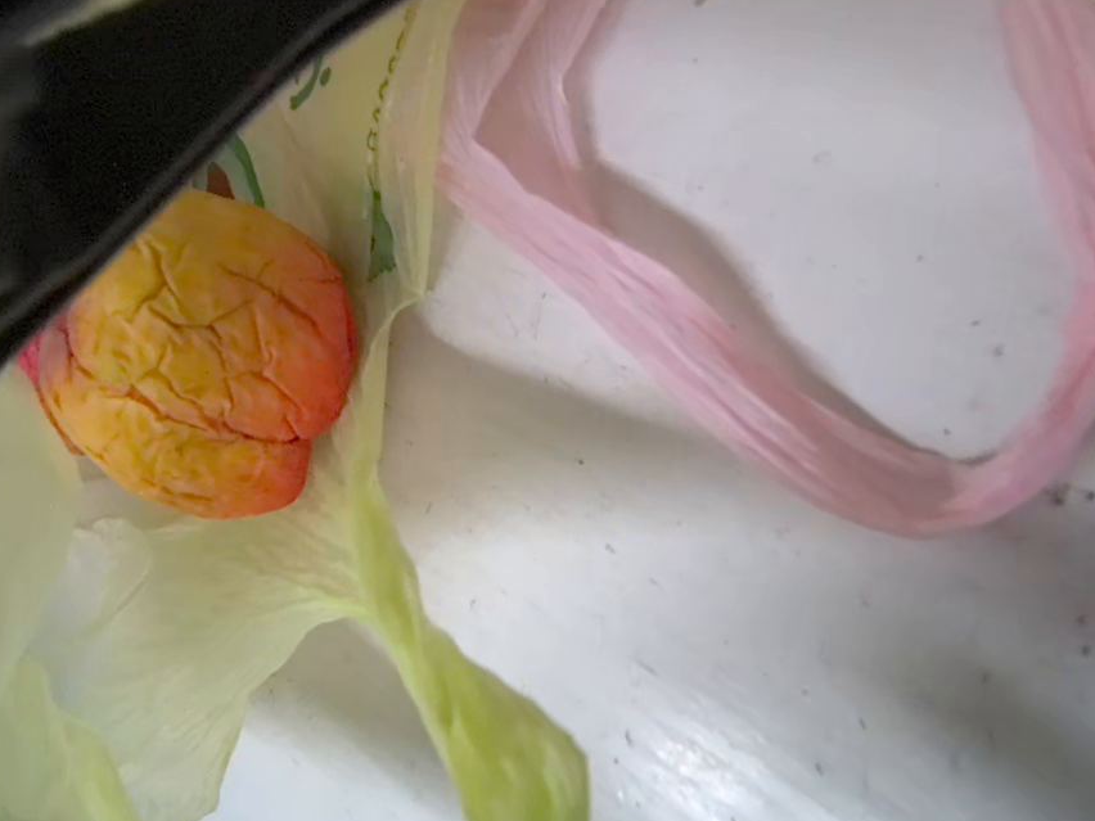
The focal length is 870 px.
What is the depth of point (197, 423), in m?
0.173
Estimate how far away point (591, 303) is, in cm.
17.2
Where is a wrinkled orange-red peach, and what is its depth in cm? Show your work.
Position in the image: (193, 366)
Opposite edges: (120, 482), (309, 239)
Span in pixels = sqrt((309 - 120)^2 + (482 - 239)^2) = 308 px
True span ≈ 6.1 cm
Depth = focal length * true span / span in pixels = 870 * 6.1 / 308 = 17.2 cm
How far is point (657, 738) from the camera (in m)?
0.163
